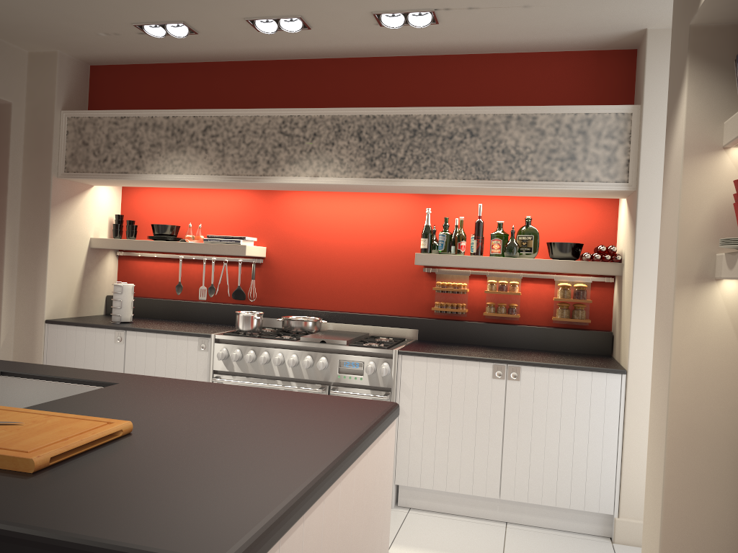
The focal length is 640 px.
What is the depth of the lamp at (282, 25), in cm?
393.8
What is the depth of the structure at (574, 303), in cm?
450.3
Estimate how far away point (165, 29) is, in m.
4.077
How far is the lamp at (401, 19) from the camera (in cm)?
374.0
